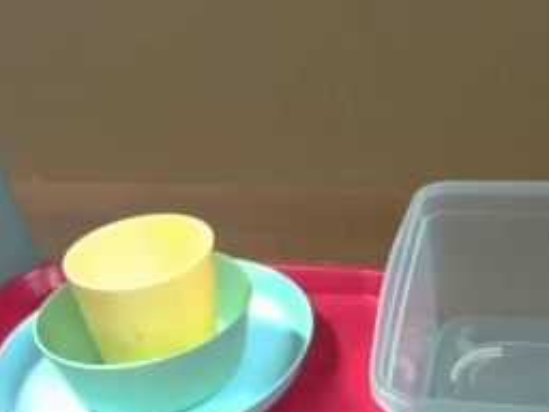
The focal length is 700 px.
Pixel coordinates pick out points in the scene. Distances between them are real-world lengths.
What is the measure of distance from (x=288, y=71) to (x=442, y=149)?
15.2 centimetres

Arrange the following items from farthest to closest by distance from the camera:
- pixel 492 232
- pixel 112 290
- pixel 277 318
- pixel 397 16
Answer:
pixel 397 16, pixel 277 318, pixel 492 232, pixel 112 290

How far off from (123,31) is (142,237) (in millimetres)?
327

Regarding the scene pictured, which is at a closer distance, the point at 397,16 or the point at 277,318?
the point at 277,318

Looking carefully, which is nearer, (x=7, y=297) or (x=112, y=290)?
(x=112, y=290)

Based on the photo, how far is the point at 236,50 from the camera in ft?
2.049

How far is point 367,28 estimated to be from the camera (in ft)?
1.900

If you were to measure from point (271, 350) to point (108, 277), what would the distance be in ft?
0.334

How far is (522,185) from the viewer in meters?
0.359

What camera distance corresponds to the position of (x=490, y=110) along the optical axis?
574mm

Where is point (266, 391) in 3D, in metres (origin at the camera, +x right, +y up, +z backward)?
(-0.003, -0.094, -0.354)

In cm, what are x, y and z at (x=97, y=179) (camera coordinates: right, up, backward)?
(-17.4, 2.7, -73.0)

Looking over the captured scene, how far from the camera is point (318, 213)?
0.596m

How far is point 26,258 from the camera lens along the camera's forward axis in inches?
21.28

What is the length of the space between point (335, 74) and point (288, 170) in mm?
106

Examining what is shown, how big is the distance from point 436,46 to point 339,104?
9.9cm

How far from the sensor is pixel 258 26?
60.9 centimetres

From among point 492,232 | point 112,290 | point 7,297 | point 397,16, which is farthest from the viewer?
point 397,16

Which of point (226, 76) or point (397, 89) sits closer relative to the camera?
point (397, 89)

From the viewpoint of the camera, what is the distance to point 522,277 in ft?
1.245

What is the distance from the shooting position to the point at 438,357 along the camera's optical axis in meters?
0.384

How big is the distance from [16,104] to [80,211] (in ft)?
0.474

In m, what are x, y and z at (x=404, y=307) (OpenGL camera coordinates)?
(0.053, -0.041, -0.279)
